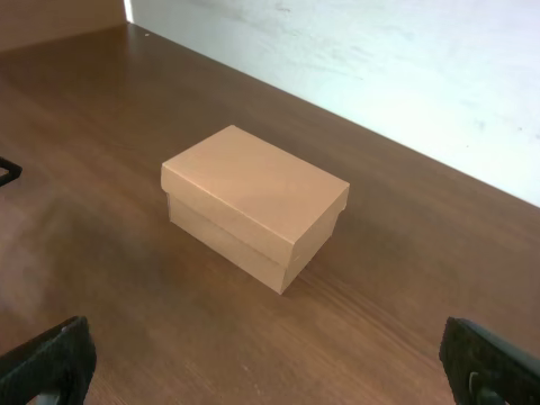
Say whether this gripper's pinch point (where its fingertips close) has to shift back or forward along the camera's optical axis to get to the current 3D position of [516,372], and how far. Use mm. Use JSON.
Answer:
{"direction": "back", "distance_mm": 27}

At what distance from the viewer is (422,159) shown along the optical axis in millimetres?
721

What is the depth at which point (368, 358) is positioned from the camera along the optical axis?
1.342 feet

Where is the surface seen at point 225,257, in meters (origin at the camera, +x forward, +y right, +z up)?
(0.483, -0.059, -0.072)

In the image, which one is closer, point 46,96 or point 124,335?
point 124,335

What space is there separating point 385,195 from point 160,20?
803 millimetres

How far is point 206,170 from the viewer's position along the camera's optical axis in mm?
452

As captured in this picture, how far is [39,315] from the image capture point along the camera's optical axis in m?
0.400

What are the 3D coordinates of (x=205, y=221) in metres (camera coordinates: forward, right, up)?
(0.466, -0.082, -0.024)

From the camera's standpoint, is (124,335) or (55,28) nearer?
(124,335)

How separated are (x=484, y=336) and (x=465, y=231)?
1.860ft

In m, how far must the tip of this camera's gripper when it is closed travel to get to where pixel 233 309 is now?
0.354

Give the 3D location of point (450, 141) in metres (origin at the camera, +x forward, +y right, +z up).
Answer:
(0.694, 0.346, 0.117)

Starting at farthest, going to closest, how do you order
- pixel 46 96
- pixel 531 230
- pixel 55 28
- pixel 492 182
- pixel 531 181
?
pixel 55 28, pixel 46 96, pixel 492 182, pixel 531 181, pixel 531 230

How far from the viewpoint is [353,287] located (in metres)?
0.476

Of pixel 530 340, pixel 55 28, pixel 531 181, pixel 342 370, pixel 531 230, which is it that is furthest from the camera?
pixel 55 28

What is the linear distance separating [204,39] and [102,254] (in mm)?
686

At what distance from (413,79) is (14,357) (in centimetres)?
73.7

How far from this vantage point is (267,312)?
43.7 cm

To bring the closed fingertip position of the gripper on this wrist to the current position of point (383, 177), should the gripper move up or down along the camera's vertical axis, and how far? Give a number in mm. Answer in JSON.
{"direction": "up", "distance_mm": 80}

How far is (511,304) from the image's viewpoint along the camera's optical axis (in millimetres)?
486

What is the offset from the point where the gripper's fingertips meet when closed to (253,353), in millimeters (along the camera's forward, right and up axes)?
(303, -18, -130)

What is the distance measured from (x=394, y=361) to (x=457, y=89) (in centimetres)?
48.6

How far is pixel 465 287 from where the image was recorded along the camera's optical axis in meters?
0.498

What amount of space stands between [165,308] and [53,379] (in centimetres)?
36.5

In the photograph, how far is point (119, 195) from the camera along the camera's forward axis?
0.550 m
